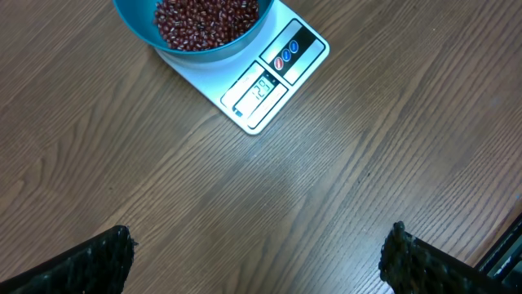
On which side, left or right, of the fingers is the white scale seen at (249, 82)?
left
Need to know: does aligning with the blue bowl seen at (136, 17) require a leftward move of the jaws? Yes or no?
yes
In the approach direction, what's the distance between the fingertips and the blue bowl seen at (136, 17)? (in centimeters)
23.3 centimeters
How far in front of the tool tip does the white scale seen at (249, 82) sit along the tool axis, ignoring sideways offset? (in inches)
10.0 inches
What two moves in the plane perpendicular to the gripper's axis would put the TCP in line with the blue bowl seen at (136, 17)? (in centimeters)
13.0 centimeters left, then 7.4 centimeters up
